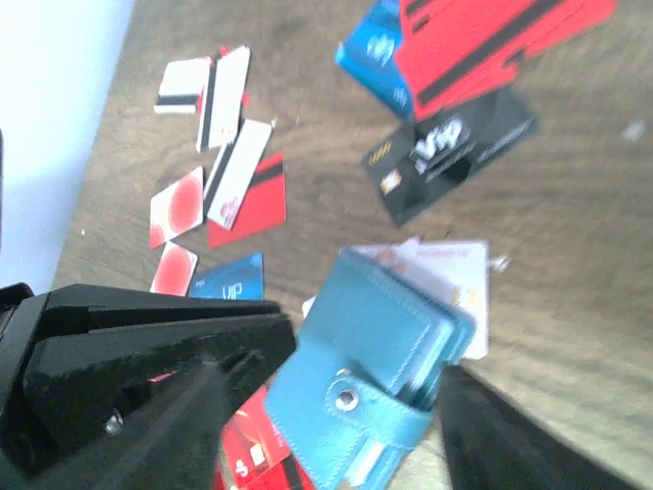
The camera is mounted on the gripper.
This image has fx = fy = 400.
Q1. If a printer prints this photo starting from its bottom edge, which of the white card located at (255, 133) or the blue card located at (237, 280) gets printed first?
A1. the blue card

Q2. Where, left or right, would the black card located at (432, 153) be in a top-bottom flipped copy of the picture?
A2. right

Q3. Placing cropped thumbnails of the white card located at (255, 133) and the black card located at (432, 153) side by side in their original left-to-right order, which would be at the right end, the black card located at (432, 153) or the white card located at (255, 133)?
A3. the black card

Q4. Scanning the photo from top to bottom, do you reach the white card located at (255, 133) after the blue card located at (237, 280)?
A4. no

Q5. If they were exactly equal in size, which would fill less of the frame: the white card located at (255, 133) or the black card located at (432, 153)?
A5. the white card

Q6. Suppose a cable pulls the white card located at (255, 133) and the black card located at (432, 153) toward the lens at the same speed. Does the black card located at (432, 153) arrive first?
A6. yes

